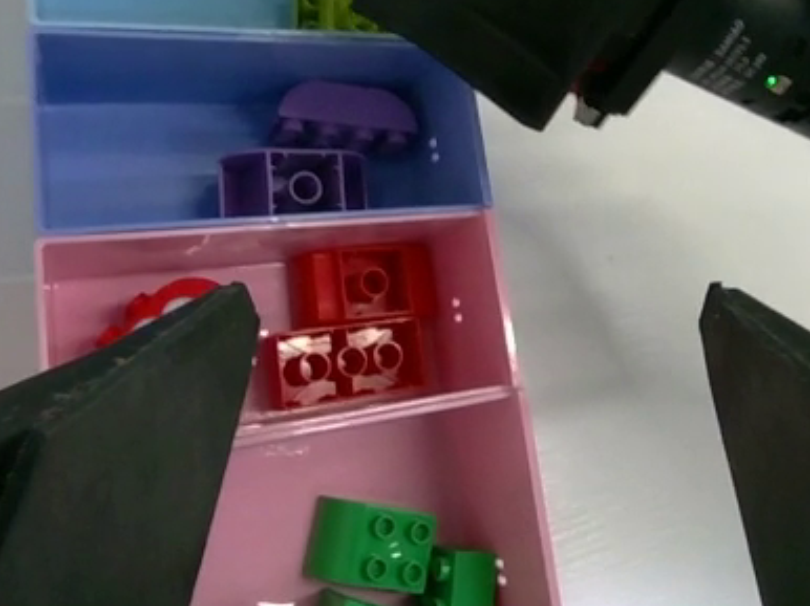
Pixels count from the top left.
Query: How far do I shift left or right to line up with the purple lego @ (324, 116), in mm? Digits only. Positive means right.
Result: -74
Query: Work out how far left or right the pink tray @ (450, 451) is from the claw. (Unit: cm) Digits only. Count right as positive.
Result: -2.1
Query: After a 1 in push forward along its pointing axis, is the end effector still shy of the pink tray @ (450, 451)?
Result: yes
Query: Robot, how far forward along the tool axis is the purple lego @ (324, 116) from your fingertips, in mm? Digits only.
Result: 179
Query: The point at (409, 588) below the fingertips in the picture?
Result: yes
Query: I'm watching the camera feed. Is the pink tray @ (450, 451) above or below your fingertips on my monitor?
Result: below
